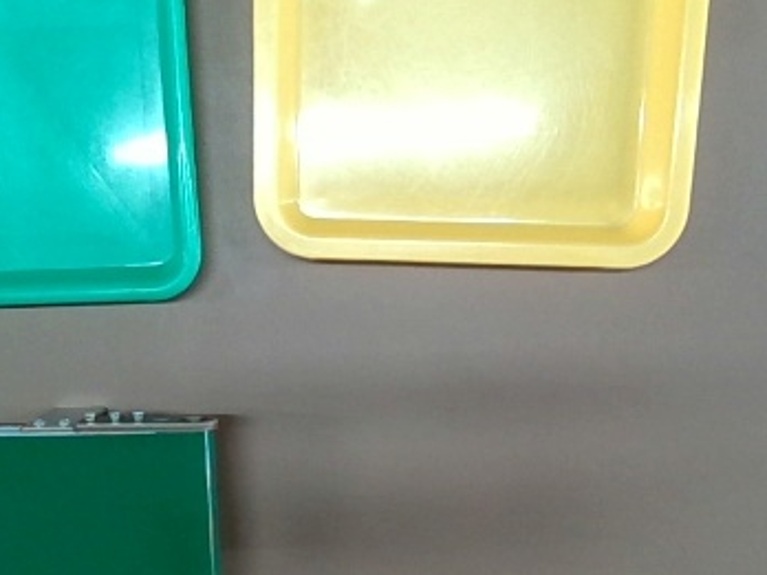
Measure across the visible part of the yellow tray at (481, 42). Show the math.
True size ≈ 26.4 cm
Opposite edges: (256, 72), (699, 72)
Size in the image = 699 - 256 = 443 px
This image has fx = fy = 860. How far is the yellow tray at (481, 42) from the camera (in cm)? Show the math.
Distance = focal length · true size / size in the image = 860 · 26.4 / 443 = 51.3 cm
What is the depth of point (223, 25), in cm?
52.0
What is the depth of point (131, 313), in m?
0.554
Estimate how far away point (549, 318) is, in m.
0.552
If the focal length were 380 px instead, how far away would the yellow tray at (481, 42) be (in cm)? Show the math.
Distance = focal length · true size / size in the image = 380 · 26.4 / 443 = 22.6 cm
